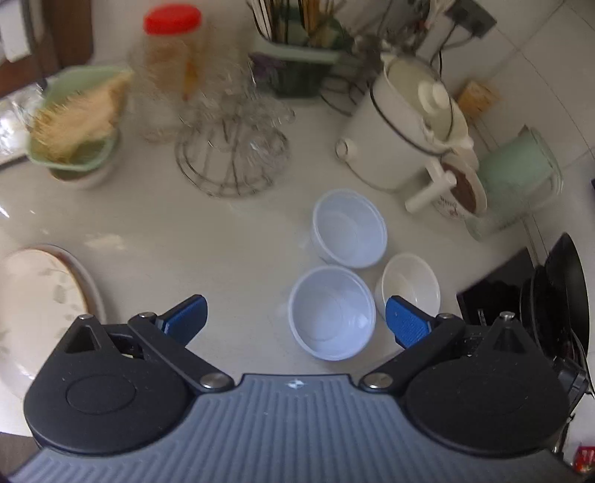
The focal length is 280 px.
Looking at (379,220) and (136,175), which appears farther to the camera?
(379,220)

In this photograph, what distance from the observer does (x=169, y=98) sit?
1.095 feet

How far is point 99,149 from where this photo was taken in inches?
9.60

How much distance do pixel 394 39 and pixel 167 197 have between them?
1.566 feet

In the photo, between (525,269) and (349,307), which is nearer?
(349,307)

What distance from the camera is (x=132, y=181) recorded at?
34.5 cm

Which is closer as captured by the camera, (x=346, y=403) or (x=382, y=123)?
(x=346, y=403)

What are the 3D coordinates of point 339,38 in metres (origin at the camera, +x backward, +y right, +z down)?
(-0.411, 0.076, -0.349)

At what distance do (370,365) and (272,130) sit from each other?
346 millimetres

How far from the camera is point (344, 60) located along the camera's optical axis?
0.539 meters

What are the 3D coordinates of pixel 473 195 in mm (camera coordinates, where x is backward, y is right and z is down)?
(-531, 395, -83)

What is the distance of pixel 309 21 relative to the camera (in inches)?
13.79

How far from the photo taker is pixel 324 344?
0.337 meters

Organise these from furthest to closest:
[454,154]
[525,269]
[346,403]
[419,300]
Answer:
1. [525,269]
2. [454,154]
3. [419,300]
4. [346,403]

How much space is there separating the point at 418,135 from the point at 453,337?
0.352 metres

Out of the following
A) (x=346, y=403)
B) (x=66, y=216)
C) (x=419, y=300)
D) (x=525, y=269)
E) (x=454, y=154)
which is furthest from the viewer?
(x=525, y=269)

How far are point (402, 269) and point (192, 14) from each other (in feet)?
1.675

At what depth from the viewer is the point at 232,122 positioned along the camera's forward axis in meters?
0.436

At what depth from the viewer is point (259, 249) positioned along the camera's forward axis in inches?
14.74

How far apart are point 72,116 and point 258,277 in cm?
31.3

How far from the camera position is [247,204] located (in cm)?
39.4

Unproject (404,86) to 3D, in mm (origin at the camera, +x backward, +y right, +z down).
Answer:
(-358, 161, -220)

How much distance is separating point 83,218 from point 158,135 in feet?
0.547
